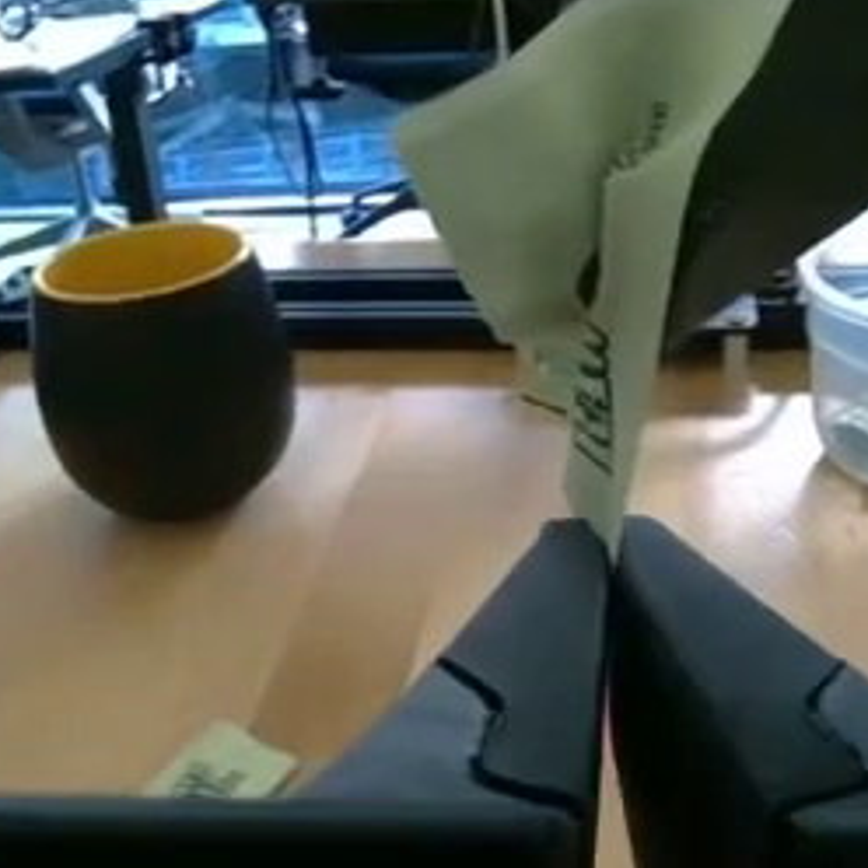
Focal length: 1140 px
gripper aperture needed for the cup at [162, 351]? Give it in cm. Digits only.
9.8
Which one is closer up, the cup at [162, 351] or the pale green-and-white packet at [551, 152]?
pale green-and-white packet
